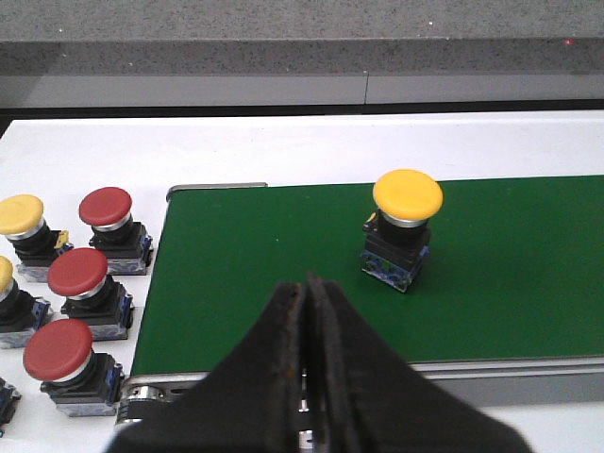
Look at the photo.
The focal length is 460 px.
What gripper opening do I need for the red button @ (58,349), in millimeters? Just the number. 37
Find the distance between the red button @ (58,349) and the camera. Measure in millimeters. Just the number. 270
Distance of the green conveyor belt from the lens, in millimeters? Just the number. 300
